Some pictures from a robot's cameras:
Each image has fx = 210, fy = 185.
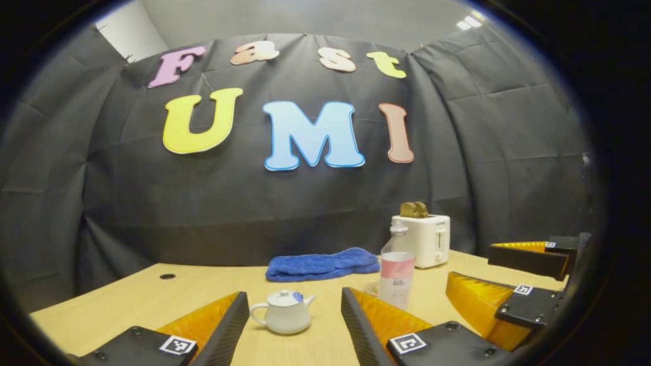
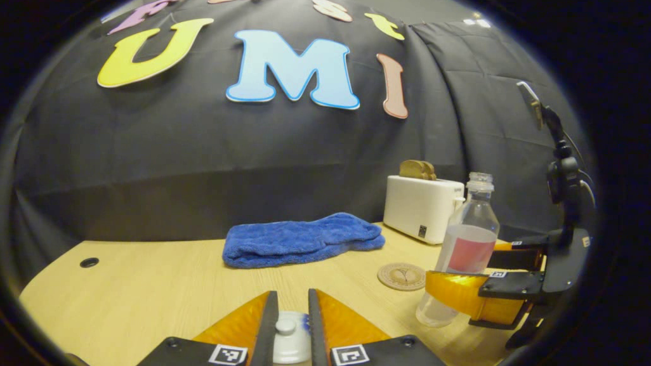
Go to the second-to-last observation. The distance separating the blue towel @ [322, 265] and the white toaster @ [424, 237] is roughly 12.7 in.
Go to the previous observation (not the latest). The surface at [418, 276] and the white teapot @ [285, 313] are 15.9 in apart.
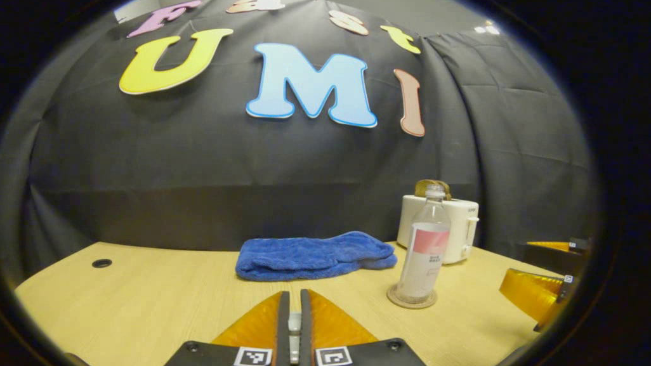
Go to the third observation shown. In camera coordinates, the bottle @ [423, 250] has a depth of 9.9 in.
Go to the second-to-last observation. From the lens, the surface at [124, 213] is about 12.4 in away.
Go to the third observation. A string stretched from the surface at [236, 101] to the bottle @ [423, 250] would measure 21.4 in.
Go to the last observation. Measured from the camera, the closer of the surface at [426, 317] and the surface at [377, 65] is the surface at [426, 317].
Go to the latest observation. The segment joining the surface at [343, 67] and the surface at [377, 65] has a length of 6.4 in.
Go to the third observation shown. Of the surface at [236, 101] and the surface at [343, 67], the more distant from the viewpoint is the surface at [343, 67].
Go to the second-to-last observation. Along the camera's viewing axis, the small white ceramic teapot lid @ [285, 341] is 3.6 in out.
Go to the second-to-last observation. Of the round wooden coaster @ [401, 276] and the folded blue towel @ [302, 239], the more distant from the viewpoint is the folded blue towel.
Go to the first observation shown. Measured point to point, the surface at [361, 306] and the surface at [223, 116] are 32.5 in apart.
